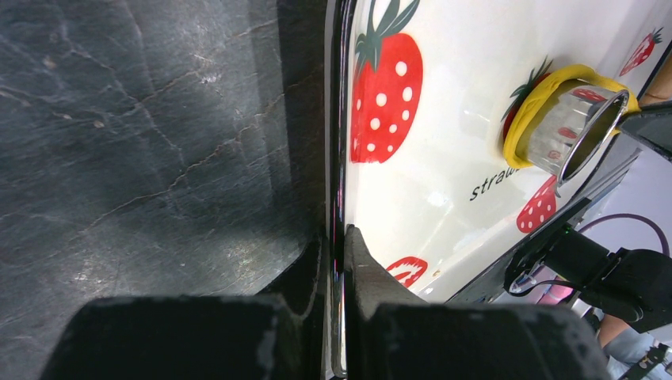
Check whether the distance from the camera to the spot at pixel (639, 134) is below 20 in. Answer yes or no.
Yes
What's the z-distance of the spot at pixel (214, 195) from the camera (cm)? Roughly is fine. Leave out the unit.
11
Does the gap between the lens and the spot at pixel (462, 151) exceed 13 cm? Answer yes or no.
Yes
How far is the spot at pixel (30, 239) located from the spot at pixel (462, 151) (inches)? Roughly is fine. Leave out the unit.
7
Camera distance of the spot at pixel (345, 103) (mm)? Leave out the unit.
107
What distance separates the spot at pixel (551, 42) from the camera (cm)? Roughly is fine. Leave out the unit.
18
